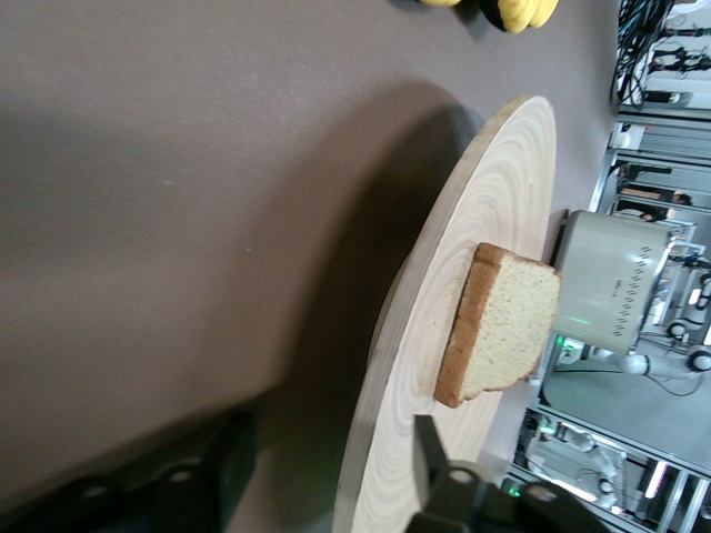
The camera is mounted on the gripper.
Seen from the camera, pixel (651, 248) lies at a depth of 72.9cm.
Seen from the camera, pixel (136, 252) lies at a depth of 9.6cm.
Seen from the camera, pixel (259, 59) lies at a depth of 11.1cm.
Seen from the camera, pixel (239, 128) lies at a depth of 11.1cm.
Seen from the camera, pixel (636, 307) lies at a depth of 75.5cm.
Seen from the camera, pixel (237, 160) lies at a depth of 11.3cm.
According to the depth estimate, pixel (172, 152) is 9.7cm from the camera.
